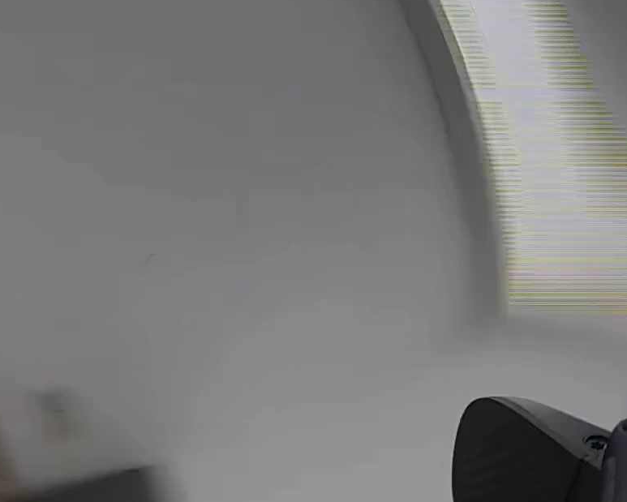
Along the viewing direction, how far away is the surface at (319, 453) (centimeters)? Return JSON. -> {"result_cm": 147.3}
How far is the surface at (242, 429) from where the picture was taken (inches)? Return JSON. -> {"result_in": 56.8}
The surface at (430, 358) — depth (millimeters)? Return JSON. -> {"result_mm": 1741}
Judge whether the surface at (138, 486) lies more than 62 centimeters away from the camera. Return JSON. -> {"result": true}
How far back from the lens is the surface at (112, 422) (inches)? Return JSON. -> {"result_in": 49.7}
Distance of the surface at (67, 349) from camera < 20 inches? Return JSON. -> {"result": false}
